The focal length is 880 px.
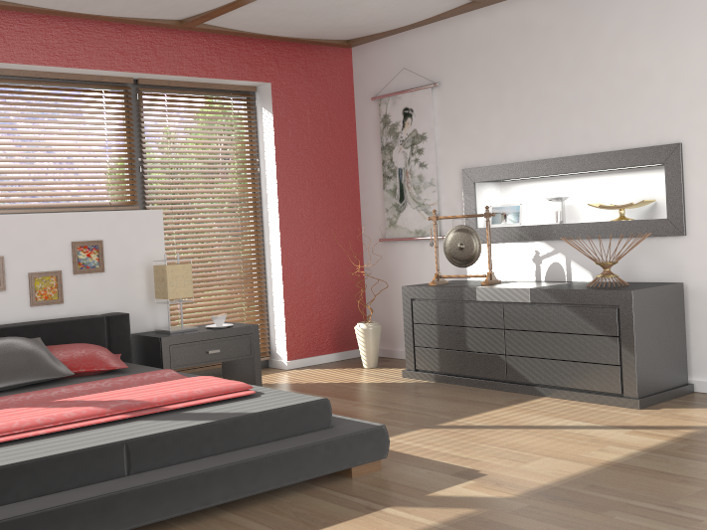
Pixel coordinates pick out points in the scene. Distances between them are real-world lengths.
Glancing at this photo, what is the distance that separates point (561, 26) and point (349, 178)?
82.9 inches

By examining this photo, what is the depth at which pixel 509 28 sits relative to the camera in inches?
225

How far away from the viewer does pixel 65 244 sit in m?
5.27

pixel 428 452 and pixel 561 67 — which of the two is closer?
pixel 428 452

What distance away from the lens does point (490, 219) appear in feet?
19.8

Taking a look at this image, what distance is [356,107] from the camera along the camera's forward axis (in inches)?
272

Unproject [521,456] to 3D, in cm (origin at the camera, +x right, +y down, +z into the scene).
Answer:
(71, 81, 376)

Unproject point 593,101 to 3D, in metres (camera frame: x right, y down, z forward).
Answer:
(1.43, -0.97, 5.29)

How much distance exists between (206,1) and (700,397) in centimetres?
349

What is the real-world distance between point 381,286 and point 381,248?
0.30m

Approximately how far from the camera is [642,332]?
15.1 feet

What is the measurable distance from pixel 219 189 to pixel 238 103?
656 mm

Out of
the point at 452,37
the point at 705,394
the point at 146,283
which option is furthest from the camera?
the point at 452,37

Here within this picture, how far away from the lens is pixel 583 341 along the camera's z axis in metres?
4.80

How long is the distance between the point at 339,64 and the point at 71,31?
2170 millimetres

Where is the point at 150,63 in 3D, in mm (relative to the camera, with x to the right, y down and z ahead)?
(-1339, -1333, 5760)

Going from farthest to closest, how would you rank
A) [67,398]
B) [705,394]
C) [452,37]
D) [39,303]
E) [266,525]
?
[452,37]
[39,303]
[705,394]
[67,398]
[266,525]

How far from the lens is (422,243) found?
646 cm

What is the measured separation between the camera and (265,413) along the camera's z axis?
136 inches

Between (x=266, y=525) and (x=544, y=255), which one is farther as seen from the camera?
(x=544, y=255)

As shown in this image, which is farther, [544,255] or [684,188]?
[544,255]

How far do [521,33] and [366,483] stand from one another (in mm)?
3356

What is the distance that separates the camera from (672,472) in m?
3.43
